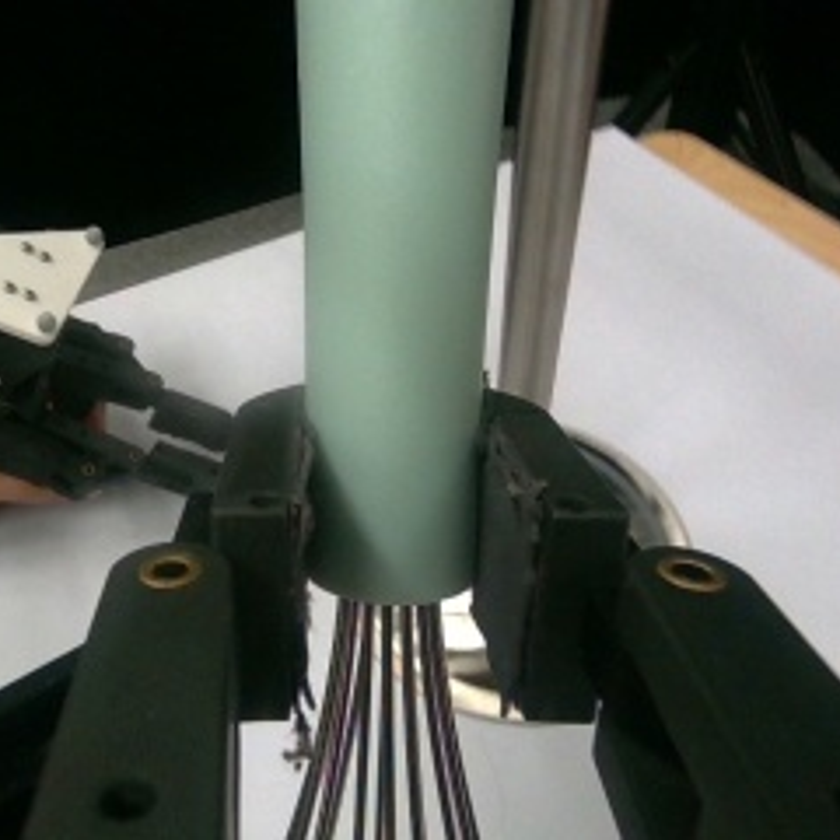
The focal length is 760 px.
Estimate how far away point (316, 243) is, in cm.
8.9
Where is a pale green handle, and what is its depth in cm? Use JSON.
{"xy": [400, 57], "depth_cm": 7.8}
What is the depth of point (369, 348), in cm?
8.8
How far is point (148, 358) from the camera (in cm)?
43.8
